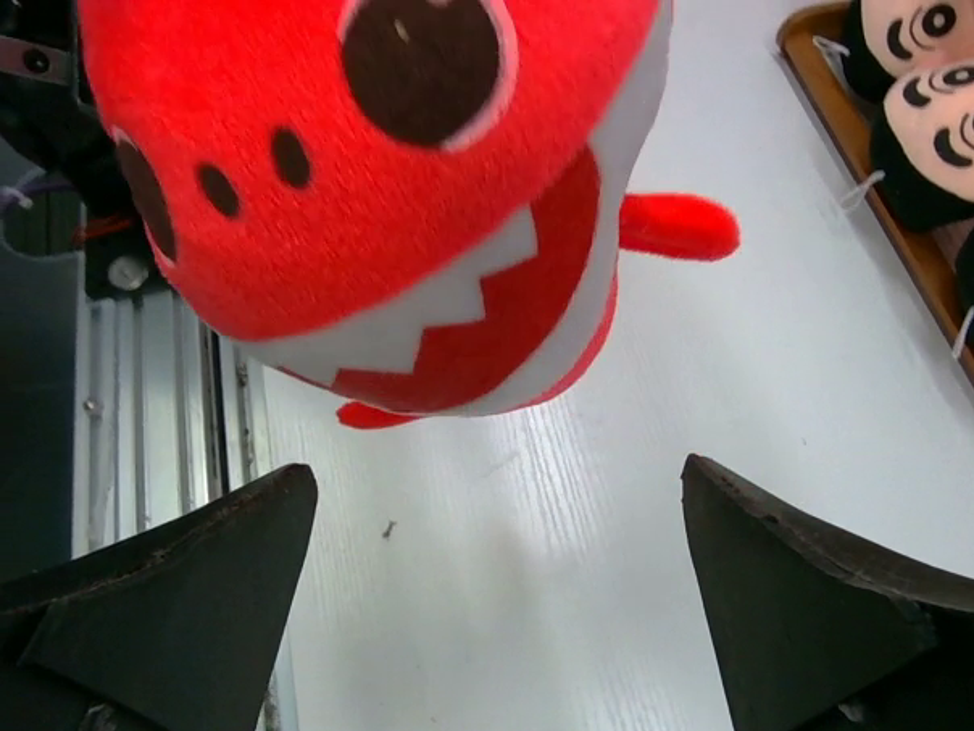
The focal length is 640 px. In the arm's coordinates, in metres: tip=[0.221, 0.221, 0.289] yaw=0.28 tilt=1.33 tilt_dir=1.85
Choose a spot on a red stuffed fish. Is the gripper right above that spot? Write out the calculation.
Red stuffed fish: pixel (378, 186)
Going straight down, the gripper lands at: (511, 614)
Offset right in the image: about -0.014 m
Offset up in the image: about 0.019 m
Image right, in the arm's axes = (cos(yaw), sin(yaw)) = (cos(0.28), sin(0.28)) = (0.961, 0.276)
Image up, in the arm's axes = (-sin(yaw), cos(yaw)) = (-0.276, 0.961)
Move = offset right * image right + offset up * image up = -0.014 * (0.961, 0.276) + 0.019 * (-0.276, 0.961) = (-0.019, 0.014) m
Target = tip + move = (0.221, 0.221) + (-0.019, 0.014) = (0.202, 0.235) m
Length of the move = sqrt((-0.019)^2 + 0.014^2) = 0.024 m
Lined up (within 0.02 m)? 0.024 >= 0.02, so no
